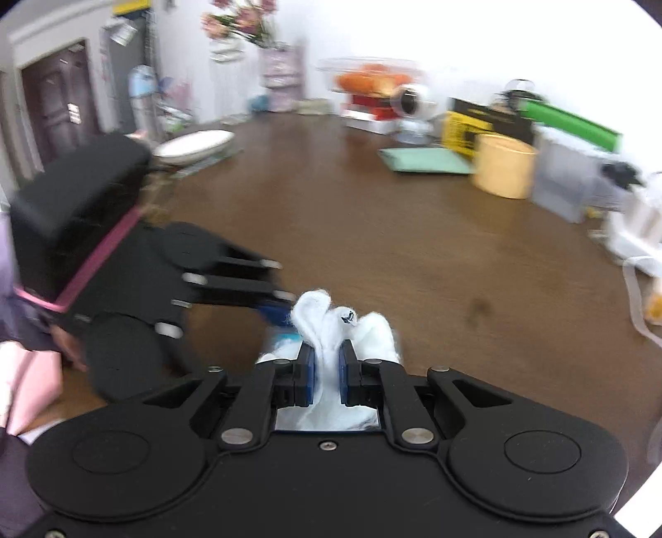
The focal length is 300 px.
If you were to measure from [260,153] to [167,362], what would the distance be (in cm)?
50.7

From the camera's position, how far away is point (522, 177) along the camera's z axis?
0.355m

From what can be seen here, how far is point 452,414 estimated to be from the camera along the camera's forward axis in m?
0.065

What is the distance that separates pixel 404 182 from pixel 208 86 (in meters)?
1.594

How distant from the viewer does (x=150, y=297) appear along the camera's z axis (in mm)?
139

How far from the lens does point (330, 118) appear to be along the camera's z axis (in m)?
0.758

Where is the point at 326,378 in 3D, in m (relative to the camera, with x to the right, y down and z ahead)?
(0.000, 0.045, 0.127)

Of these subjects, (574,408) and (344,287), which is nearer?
(574,408)

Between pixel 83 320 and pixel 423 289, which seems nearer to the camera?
pixel 83 320

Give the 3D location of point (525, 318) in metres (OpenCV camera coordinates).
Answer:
(0.163, 0.038, 0.214)

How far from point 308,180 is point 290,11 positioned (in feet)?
2.561

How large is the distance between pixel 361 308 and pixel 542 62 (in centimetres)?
55.0

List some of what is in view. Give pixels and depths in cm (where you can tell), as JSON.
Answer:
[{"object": "bunched white cloth", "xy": [339, 327], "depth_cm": 14.1}, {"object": "white plate", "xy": [195, 143]}, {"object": "container", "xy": [281, 342]}]

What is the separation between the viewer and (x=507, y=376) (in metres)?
0.177

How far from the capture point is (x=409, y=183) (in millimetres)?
411

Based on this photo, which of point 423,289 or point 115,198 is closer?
point 115,198

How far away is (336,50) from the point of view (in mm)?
703

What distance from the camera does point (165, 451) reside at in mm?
44
